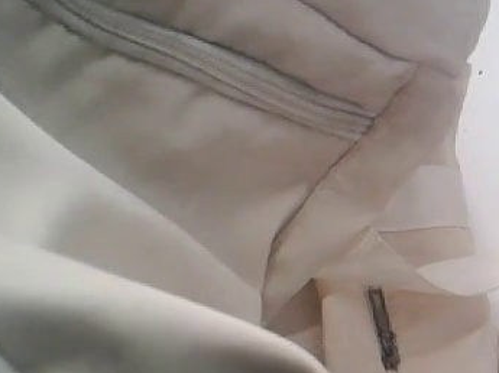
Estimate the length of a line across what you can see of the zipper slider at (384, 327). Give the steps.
Real size ≈ 4.0 cm
Edges: (375, 288), (394, 370)
Size in the image = √((394 − 375)² + (370 − 288)²) = 84 px
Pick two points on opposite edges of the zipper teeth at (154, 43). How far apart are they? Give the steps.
Real size ≈ 1.3 cm
Edges: (146, 62), (162, 27)
Size in the image = √((162 − 146)² + (62 − 27)²) = 38 px
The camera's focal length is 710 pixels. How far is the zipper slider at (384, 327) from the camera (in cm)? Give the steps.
Depth = focal length × real size ÷ size in the image = 710 × 4.0 ÷ 84 = 33.8 cm
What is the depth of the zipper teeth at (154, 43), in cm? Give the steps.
Depth = focal length × real size ÷ size in the image = 710 × 1.3 ÷ 38 = 24.3 cm
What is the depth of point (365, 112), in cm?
28.4
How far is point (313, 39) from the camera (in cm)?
25.7
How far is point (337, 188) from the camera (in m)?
0.303
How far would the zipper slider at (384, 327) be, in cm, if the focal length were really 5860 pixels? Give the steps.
Depth = focal length × real size ÷ size in the image = 5860 × 4.0 ÷ 84 = 279.0 cm
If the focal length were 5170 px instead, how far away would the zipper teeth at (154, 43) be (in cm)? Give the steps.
Depth = focal length × real size ÷ size in the image = 5170 × 1.3 ÷ 38 = 176.9 cm
